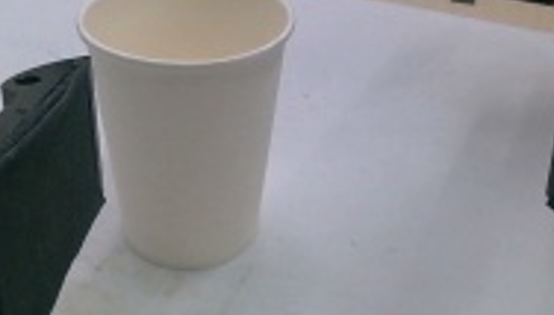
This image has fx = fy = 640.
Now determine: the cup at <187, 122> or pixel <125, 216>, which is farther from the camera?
pixel <125, 216>

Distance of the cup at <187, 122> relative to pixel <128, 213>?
5.7 cm

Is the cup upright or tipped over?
Upright

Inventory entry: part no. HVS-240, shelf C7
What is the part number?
The part number is HVS-240.

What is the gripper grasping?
Nothing, its fingers are apart

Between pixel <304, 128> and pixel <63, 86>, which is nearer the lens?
pixel <63, 86>

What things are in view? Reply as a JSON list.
["white cup", "dark gripper fingers", "white surface"]

